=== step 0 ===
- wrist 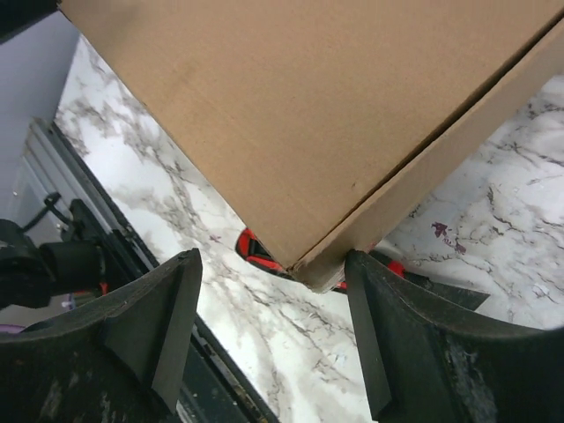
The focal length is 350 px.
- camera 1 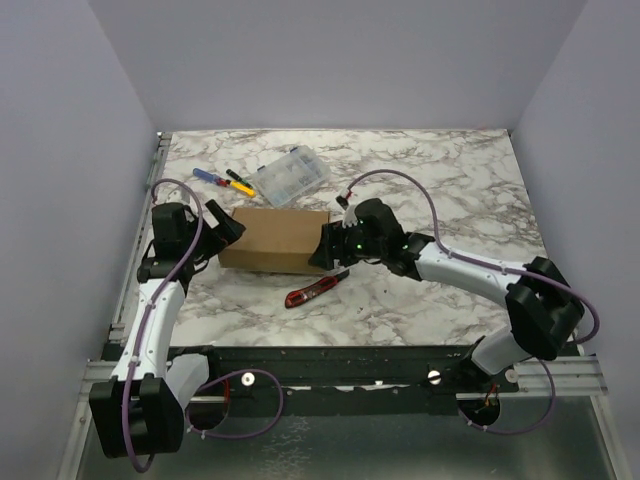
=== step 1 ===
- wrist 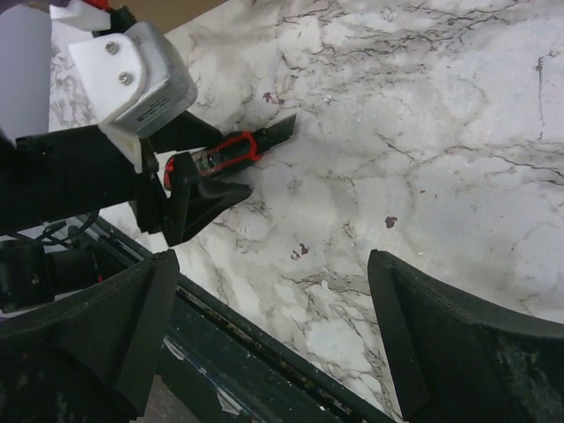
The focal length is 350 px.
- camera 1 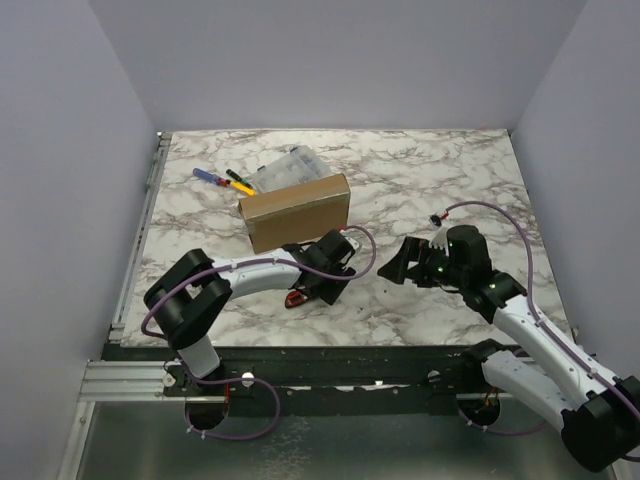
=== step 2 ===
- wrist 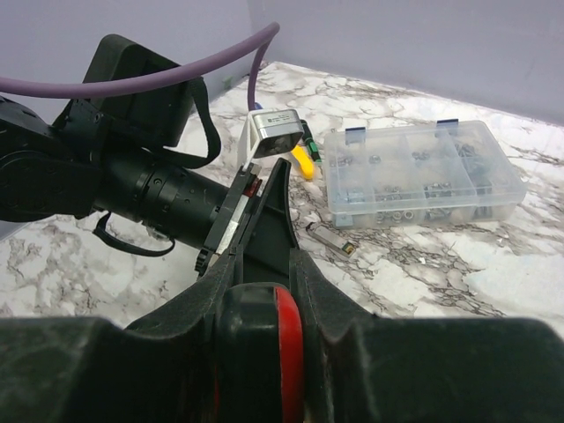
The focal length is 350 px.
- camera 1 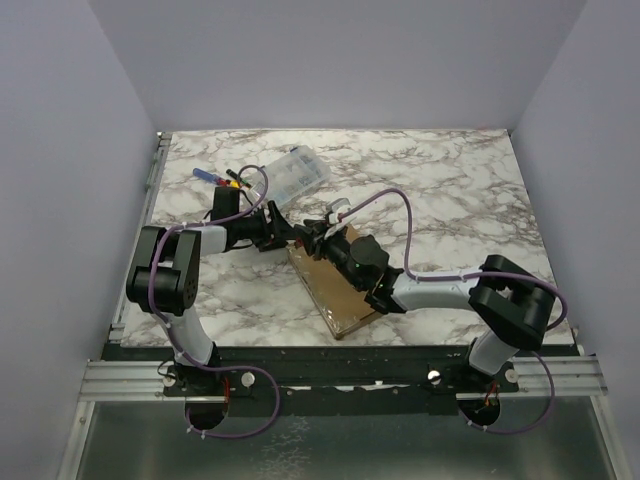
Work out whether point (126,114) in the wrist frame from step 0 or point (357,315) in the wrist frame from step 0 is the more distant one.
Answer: point (126,114) in the wrist frame from step 0
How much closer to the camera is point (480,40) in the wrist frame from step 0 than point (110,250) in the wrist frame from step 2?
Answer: 29.4 centimetres
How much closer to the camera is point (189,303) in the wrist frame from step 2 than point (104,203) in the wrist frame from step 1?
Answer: 14.4 centimetres
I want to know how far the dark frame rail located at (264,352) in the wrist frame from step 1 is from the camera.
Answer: 33.2 centimetres
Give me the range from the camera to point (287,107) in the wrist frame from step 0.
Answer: 15.0 centimetres
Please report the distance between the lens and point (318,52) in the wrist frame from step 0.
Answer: 15.3 centimetres
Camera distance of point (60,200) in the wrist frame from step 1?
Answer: 21.3 centimetres
